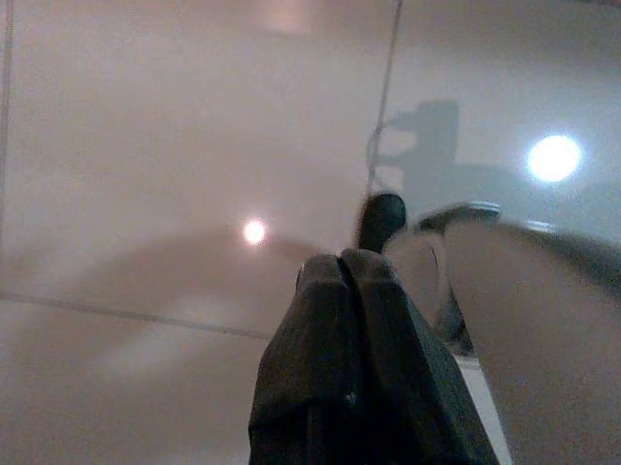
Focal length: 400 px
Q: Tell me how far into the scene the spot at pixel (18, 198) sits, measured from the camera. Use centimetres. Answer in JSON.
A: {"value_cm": 59.5}
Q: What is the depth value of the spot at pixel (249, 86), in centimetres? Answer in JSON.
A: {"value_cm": 57.6}
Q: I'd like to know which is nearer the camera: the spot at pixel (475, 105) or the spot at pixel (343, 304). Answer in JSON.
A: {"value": "spot at pixel (343, 304)"}
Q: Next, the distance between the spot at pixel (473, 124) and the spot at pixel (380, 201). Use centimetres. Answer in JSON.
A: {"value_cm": 18.0}
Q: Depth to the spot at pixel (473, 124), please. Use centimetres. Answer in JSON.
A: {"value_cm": 58.3}
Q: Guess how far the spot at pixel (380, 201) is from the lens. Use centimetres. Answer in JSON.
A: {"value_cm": 58.2}
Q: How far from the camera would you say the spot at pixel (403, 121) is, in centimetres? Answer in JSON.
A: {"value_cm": 58.4}
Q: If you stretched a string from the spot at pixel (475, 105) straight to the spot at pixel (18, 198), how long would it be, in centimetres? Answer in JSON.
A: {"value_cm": 69.9}
